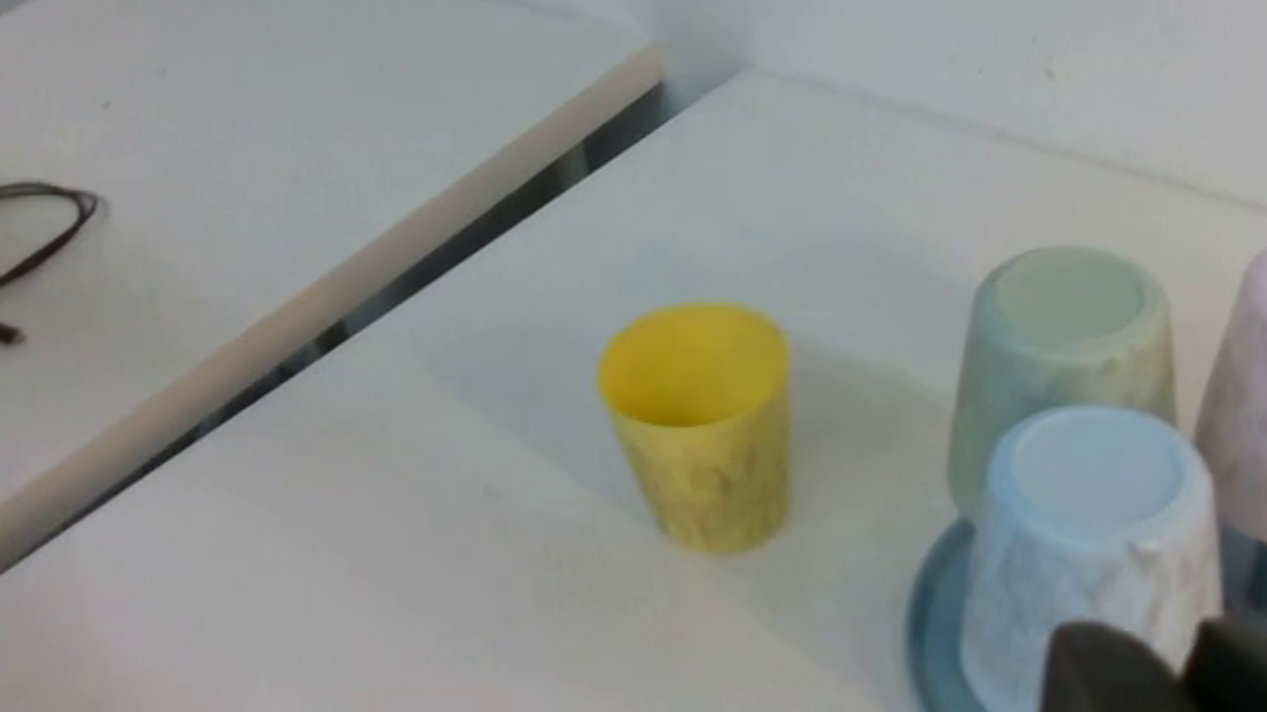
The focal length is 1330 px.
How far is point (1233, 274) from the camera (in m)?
0.624
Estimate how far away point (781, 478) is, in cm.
53.9
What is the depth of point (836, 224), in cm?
71.1
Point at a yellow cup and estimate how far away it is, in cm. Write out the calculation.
Pixel: (693, 377)
Opposite edges: (693, 305), (693, 546)
Size in the image = 546 - 305 = 241 px
Physical size: about 9.9 cm
Distance from the camera = focal length * physical size / size in the image = 1330 * 9.9 / 241 = 54.6 cm
